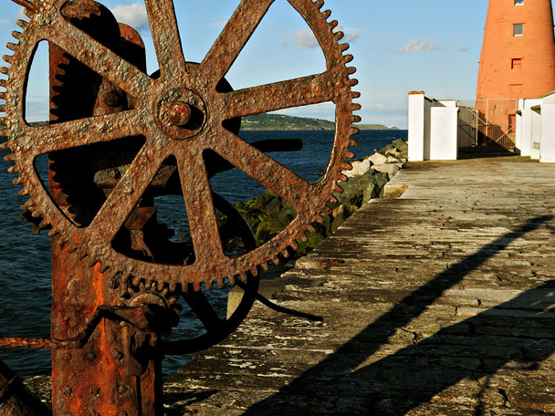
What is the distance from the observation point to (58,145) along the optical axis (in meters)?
2.43

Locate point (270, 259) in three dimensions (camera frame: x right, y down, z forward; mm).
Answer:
(-23, 179, 2477)

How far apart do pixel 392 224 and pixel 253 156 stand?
7575 mm

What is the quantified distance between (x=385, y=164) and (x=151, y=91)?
18938 mm

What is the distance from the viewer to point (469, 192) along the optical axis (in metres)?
13.8

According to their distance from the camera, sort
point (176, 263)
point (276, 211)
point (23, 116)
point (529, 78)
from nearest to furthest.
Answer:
point (23, 116), point (176, 263), point (276, 211), point (529, 78)

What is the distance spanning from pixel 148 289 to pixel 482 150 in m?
29.4

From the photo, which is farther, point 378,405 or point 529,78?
point 529,78

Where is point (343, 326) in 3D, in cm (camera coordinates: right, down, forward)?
(48, 85, 512)

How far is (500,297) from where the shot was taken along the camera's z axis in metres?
5.89

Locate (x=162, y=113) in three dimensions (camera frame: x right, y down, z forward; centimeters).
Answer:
(-39, -32, 238)

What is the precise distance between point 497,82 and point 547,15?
13.0 feet

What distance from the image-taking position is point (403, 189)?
1433 cm

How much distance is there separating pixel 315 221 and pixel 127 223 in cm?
68

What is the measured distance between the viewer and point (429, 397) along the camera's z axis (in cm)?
390

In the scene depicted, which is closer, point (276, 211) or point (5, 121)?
point (5, 121)

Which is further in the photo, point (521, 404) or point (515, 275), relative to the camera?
point (515, 275)

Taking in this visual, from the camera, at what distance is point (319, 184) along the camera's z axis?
250 cm

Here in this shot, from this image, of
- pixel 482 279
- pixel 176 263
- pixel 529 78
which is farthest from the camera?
pixel 529 78

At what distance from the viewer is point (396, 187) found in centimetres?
1415

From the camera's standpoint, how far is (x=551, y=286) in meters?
6.27

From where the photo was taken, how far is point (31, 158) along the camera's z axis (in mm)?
2379

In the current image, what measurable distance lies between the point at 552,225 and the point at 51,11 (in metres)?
8.57
